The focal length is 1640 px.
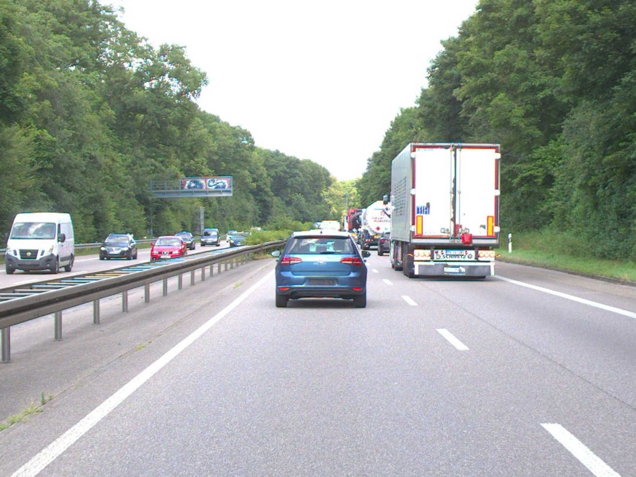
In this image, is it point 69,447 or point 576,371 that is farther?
point 576,371

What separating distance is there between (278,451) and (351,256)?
1873 centimetres

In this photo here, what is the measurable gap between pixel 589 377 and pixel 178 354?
491 centimetres

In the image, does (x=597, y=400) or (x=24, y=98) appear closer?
(x=597, y=400)

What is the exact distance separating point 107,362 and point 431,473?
8.92 meters

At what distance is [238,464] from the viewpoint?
411 inches

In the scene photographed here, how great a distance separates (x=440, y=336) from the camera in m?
22.6

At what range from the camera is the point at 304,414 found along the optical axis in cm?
1323

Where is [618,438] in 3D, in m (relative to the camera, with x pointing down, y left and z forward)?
(1.42, -2.15, 11.70)

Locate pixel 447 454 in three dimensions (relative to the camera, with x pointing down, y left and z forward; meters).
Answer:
(1.43, -0.86, 10.90)

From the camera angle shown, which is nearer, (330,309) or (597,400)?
(597,400)

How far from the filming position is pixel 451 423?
1263cm

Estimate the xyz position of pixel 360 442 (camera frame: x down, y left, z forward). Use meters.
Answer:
(1.42, -0.29, 11.47)

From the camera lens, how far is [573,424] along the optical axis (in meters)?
12.5

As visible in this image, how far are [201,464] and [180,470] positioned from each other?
0.20m

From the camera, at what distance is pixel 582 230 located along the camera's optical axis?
2983 inches

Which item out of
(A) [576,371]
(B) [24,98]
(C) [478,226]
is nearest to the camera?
(A) [576,371]

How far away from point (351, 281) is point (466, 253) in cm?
1760

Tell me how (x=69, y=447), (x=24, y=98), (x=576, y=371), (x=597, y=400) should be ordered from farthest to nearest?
(x=24, y=98)
(x=576, y=371)
(x=597, y=400)
(x=69, y=447)

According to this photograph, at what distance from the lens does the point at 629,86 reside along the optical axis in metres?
58.9

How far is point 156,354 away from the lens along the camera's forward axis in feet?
61.8

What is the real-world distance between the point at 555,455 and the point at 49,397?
210 inches

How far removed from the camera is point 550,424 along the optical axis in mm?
12647
